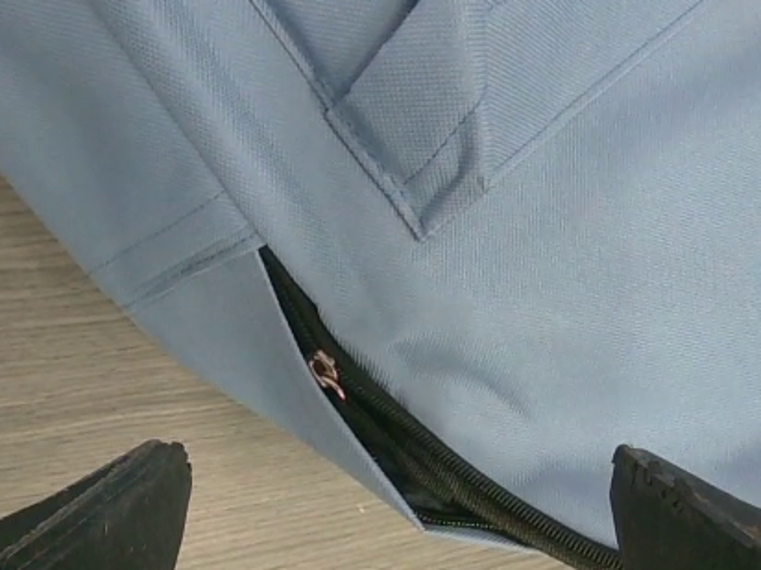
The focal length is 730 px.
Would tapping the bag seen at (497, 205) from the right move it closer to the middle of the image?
Yes.
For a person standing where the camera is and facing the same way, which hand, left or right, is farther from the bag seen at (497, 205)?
Left.
